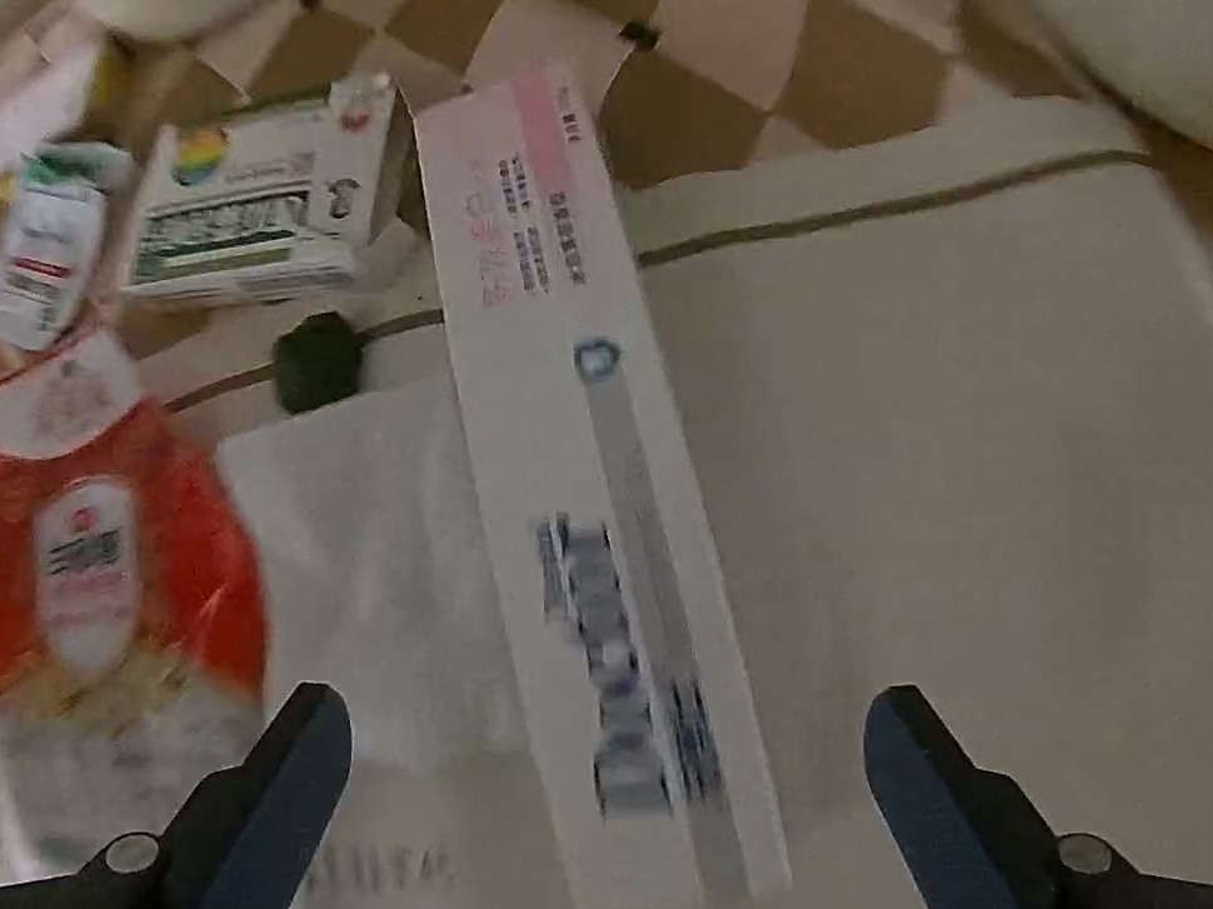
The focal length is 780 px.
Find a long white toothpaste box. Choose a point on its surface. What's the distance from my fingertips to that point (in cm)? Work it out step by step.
Where the fingertips would meet: pixel (610, 695), depth ≈ 12.9 cm
Long white toothpaste box: pixel (598, 502), depth ≈ 16.6 cm
Forward = object depth - fingertip depth = 16.6 - 12.9 = 3.7 cm
Right of the fingertips ≈ -0.2 cm
Down from the fingertips ≈ -3.2 cm
Straight-line distance = sqrt(forward^2 + right^2 + down^2) = sqrt(3.7^2 + (-0.2)^2 + (-3.2)^2) = 4.9 cm
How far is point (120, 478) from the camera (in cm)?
21.8
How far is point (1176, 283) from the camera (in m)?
0.172
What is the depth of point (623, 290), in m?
0.175
